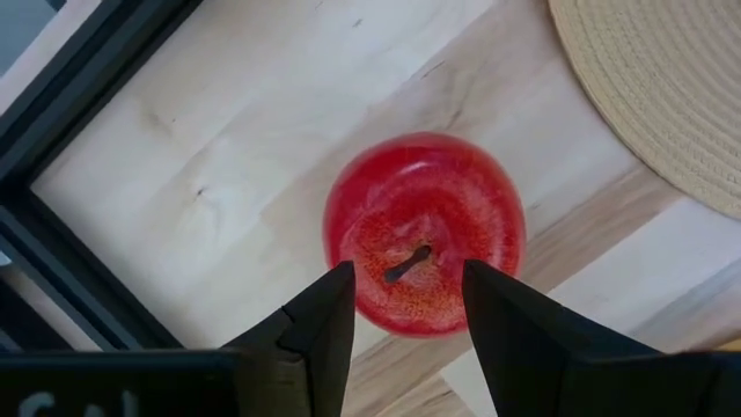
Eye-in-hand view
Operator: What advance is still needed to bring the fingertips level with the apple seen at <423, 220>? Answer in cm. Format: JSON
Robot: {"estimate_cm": 2}
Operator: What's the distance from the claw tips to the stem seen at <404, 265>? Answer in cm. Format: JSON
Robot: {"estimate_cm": 2}
